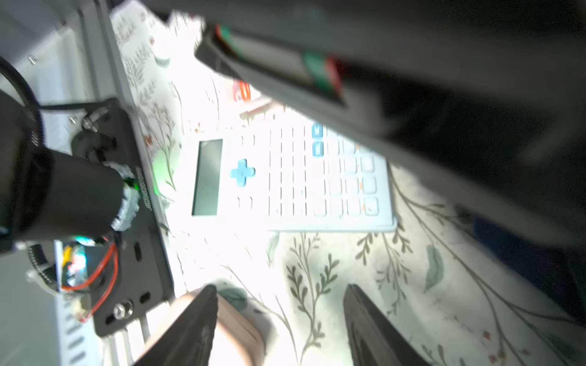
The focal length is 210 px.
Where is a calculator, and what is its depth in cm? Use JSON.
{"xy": [283, 176], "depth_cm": 15.6}
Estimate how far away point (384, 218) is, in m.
0.127
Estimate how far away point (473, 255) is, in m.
0.124
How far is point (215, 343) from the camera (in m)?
0.120
